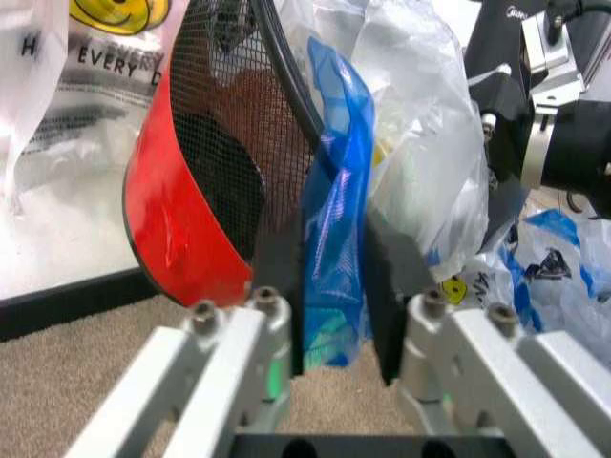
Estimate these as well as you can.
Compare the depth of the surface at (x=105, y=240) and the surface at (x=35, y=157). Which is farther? The surface at (x=105, y=240)
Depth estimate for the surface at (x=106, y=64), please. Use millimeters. 372 mm
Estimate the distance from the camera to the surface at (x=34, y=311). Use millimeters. 433 mm
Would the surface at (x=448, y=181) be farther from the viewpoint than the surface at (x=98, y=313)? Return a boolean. False
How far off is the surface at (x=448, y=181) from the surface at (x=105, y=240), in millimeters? 471 mm
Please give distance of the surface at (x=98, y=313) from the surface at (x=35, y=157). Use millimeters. 221 mm
